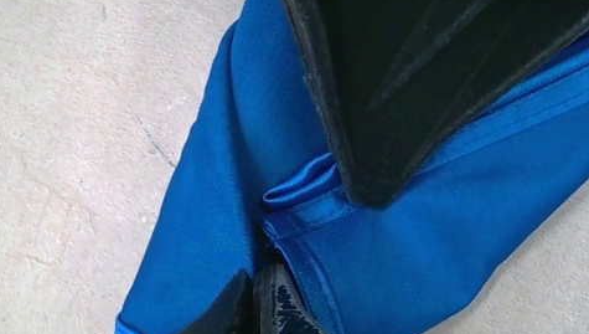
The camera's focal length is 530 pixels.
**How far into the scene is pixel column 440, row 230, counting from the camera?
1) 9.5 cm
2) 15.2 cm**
2) 15.2 cm

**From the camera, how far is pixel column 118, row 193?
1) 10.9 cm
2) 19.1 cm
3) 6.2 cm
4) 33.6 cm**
2) 19.1 cm

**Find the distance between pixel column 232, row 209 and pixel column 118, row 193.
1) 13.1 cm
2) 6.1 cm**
2) 6.1 cm

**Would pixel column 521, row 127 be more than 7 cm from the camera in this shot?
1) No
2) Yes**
2) Yes

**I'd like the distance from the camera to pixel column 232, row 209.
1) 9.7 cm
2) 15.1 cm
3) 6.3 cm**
2) 15.1 cm

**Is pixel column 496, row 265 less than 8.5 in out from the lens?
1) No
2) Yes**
2) Yes

